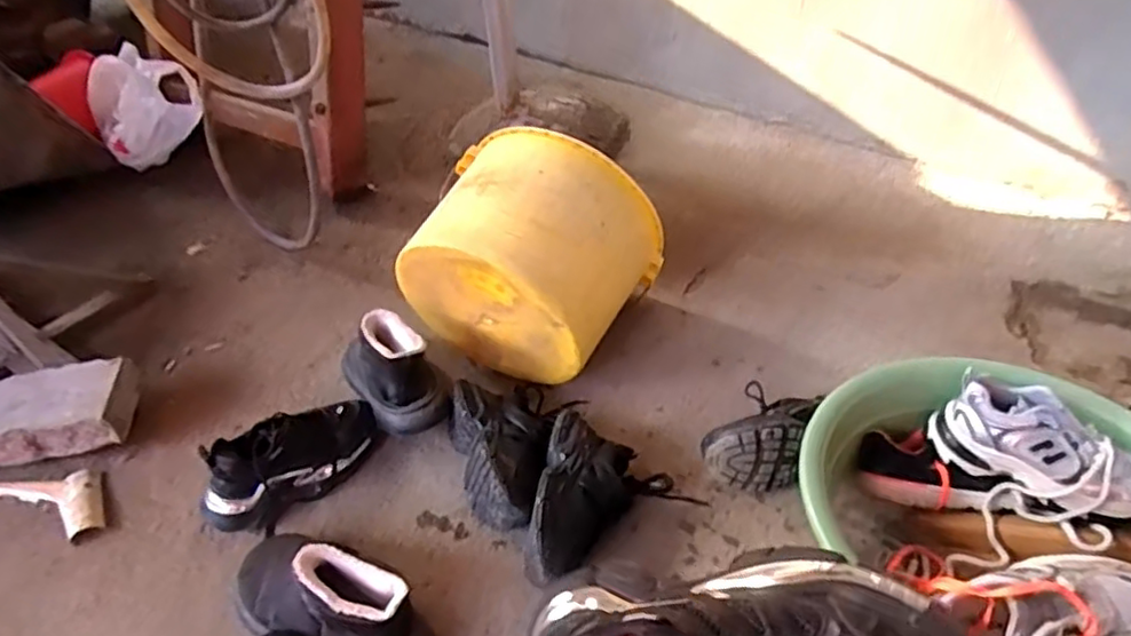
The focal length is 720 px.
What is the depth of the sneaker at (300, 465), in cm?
99.8
